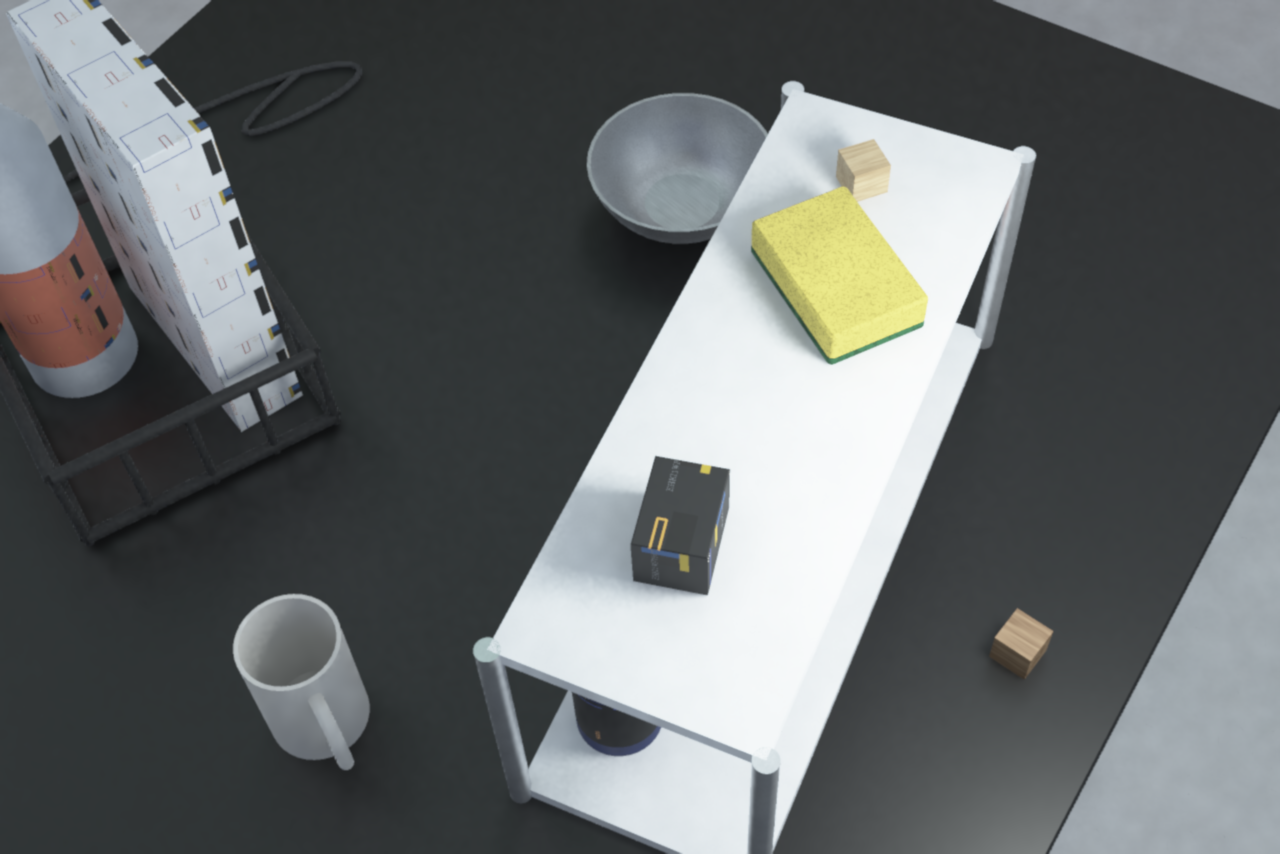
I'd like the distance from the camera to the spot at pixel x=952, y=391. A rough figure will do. 1296 millimetres.
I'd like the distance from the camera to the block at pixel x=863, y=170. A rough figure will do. 1122 millimetres.
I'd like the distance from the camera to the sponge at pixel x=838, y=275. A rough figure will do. 1067 millimetres.
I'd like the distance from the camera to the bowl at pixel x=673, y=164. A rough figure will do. 1450 millimetres.
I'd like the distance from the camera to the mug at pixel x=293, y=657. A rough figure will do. 1163 millimetres.
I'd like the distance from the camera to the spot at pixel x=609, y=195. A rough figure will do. 1406 millimetres.
